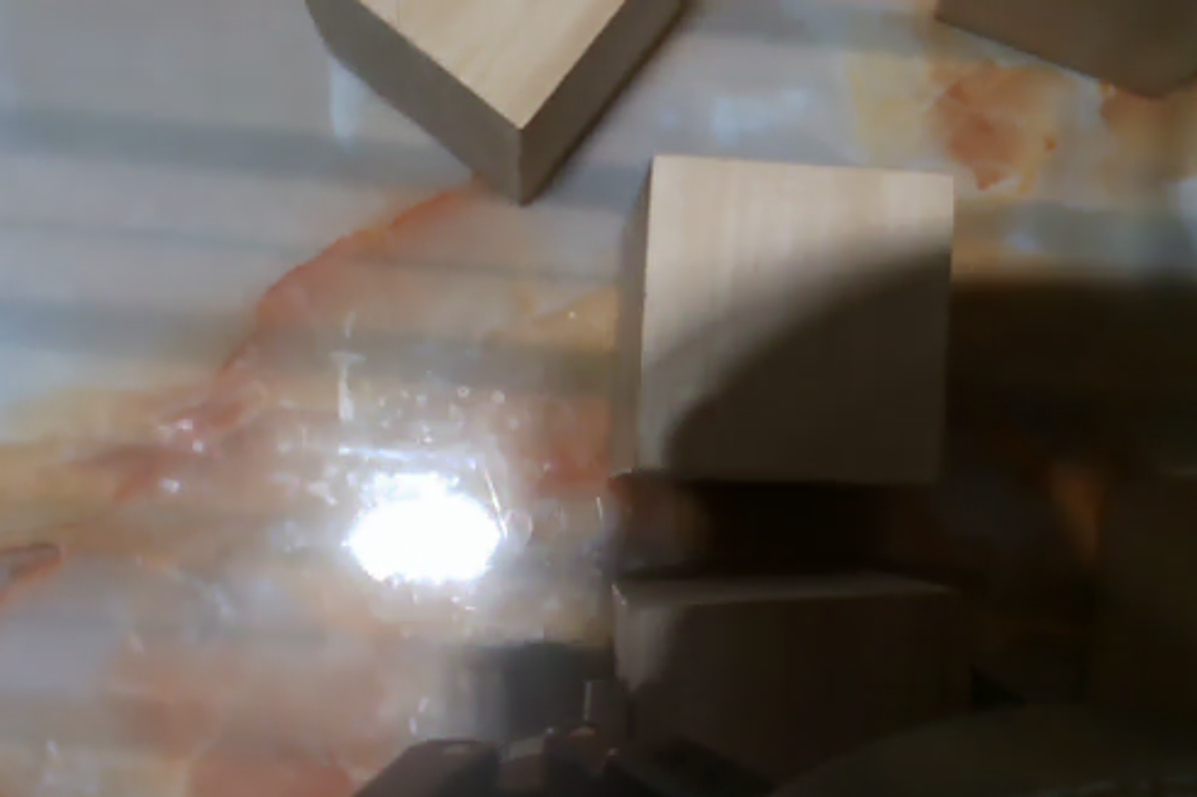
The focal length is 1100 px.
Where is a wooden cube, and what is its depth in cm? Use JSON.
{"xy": [781, 669], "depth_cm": 18.4}
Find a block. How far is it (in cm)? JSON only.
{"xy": [786, 283], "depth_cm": 21.1}
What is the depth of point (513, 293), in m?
0.27
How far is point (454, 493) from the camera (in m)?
0.26
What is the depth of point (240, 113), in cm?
26.5
